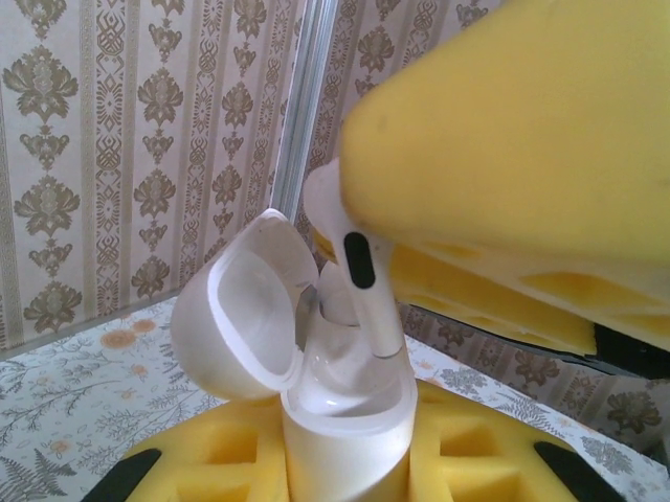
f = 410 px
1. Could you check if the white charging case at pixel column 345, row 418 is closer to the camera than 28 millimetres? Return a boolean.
False
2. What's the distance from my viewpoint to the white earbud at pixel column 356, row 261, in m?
Around 0.053 metres
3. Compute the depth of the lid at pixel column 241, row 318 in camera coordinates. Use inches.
Around 2.3 inches
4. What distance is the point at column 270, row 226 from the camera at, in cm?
Around 8.6 centimetres
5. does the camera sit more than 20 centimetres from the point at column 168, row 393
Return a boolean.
True
